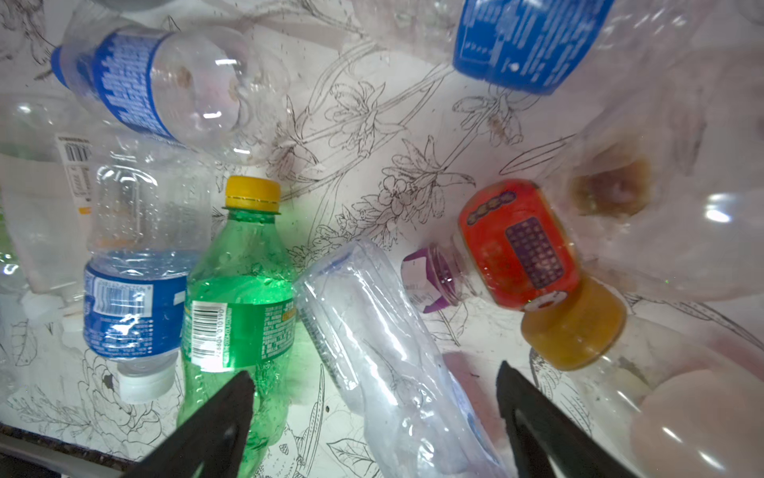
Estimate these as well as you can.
**L/R offset to the yellow cap at (250,193) from the tips?**
left by 7.1 cm

**How far must I translate sideways so my jaws align with the green bottle at (240,307)?**
left by 7.1 cm

**Report the distance the green bottle at (240,307) lies ahead of the fingertips along the gripper's heading.**
around 4.6 cm

**How far ahead of the fingertips, along the approach axis, is the yellow cap at (250,193)?**
around 8.1 cm

